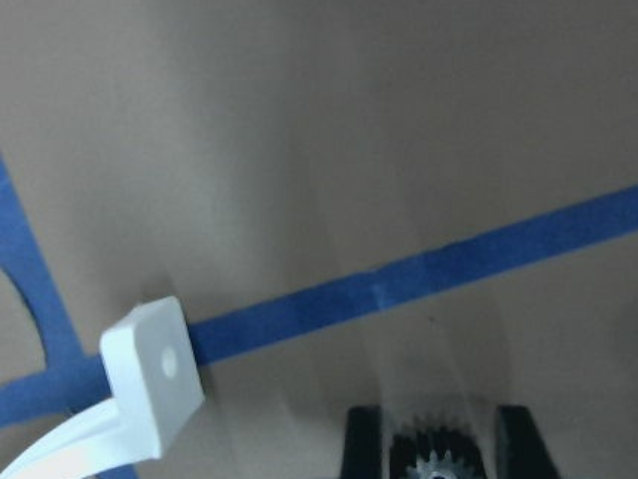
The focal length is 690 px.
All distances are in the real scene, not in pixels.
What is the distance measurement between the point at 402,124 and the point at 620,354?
0.235ft

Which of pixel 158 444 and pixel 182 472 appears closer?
pixel 158 444

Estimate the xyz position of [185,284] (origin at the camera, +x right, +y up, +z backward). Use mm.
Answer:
(-29, -10, -154)

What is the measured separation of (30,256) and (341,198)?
68 millimetres

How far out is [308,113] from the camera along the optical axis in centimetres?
14.4

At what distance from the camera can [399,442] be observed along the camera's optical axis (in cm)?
15.8

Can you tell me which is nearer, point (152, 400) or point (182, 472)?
point (152, 400)

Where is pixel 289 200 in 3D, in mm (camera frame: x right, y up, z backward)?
(-6, 8, -148)

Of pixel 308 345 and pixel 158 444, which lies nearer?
pixel 158 444

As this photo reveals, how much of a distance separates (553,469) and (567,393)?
3.0cm

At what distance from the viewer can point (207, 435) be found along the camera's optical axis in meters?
0.162

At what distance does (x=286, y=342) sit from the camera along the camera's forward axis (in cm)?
15.6

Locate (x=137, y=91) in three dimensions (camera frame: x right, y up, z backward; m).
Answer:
(-0.037, 0.031, -0.145)

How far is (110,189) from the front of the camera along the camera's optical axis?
0.151m

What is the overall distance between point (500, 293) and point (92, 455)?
0.088 metres

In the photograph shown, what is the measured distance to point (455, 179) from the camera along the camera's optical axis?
14.5 centimetres

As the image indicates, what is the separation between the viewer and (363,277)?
15.1 centimetres

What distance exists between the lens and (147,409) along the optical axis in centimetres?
13.4

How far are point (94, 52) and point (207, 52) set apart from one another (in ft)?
0.075

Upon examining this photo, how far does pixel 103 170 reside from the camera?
0.150m

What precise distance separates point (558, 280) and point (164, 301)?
0.085 m
